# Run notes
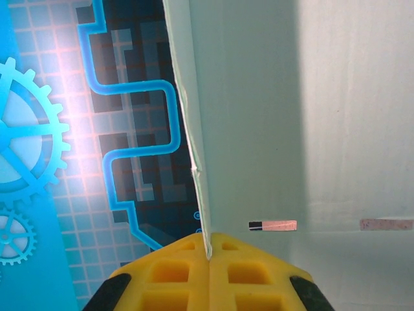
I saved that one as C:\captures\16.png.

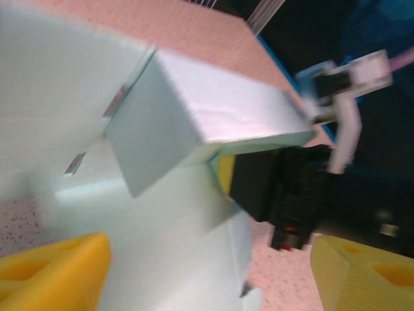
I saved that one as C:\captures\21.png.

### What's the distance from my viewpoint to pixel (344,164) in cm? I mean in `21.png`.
17.0 cm

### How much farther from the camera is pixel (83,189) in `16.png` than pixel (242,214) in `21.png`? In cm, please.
23.0 cm

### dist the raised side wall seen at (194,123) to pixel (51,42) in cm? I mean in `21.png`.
4.3 cm

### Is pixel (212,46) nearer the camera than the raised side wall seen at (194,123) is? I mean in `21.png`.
no

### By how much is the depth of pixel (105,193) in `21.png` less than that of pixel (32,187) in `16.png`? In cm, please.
32.4 cm

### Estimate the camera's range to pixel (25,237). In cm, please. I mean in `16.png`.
50.3 cm

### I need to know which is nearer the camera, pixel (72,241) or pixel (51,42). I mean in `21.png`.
pixel (51,42)

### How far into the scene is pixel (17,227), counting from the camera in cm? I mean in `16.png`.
49.9 cm

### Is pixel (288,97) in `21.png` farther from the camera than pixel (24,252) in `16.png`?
no

